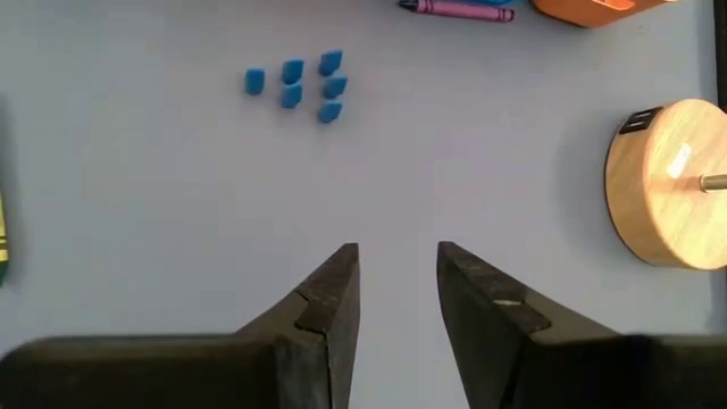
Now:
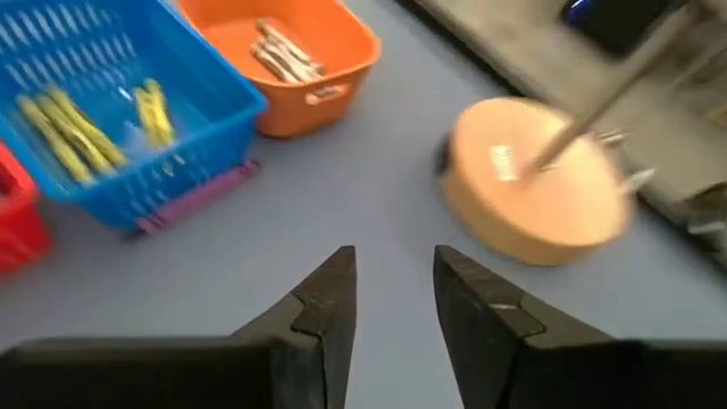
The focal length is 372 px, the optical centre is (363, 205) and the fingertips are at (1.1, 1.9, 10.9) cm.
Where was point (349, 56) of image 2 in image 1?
out of view
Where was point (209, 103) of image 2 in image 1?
out of view
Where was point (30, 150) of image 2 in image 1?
out of view
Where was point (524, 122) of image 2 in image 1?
[722, 141]
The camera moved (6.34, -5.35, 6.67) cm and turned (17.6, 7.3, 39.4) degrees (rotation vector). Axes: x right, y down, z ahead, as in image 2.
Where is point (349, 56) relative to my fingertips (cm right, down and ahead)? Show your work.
Match in image 1: out of view, so can't triangulate
Depth by eye: about 29.3 cm
Right of the camera = (x - centre x) * depth / focal length = (349 - 363) * 29.3 / 372 = -1.1 cm
Down from the camera = (y - centre y) * depth / focal length = (56 - 205) * 29.3 / 372 = -11.7 cm
Offset = (right, down, depth) - fingertips = (-1.1, -11.7, 29.3) - (1.1, 1.9, 10.9) = (-2.2, -13.6, 18.4) cm
Between the fingers? no
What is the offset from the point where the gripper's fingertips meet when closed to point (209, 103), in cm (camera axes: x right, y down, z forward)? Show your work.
Match in image 1: out of view, so can't triangulate
Depth by eye: about 25.6 cm
Right of the camera = (x - centre x) * depth / focal length = (209 - 363) * 25.6 / 372 = -10.6 cm
Down from the camera = (y - centre y) * depth / focal length = (103 - 205) * 25.6 / 372 = -7.0 cm
Offset = (right, down, depth) - fingertips = (-10.6, -7.0, 25.6) - (1.1, 1.9, 10.9) = (-11.7, -8.9, 14.7) cm
Between the fingers? no
